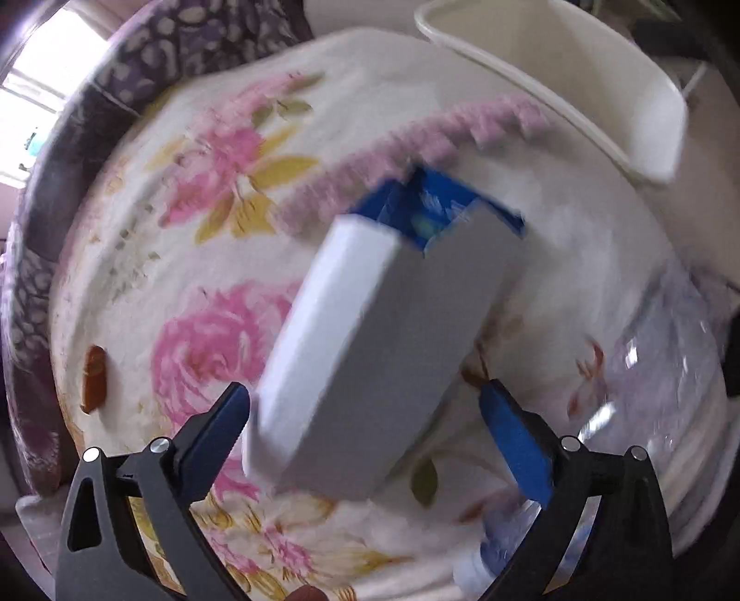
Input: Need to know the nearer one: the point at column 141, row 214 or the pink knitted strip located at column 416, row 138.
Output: The nearer one is the pink knitted strip located at column 416, row 138.
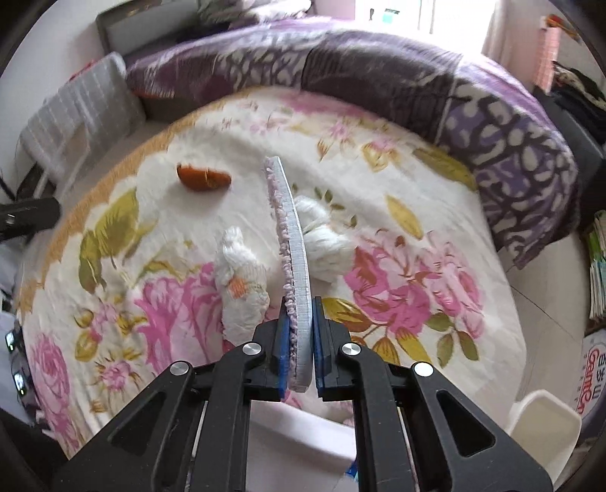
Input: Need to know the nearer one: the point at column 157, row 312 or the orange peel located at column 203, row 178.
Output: The nearer one is the point at column 157, row 312.
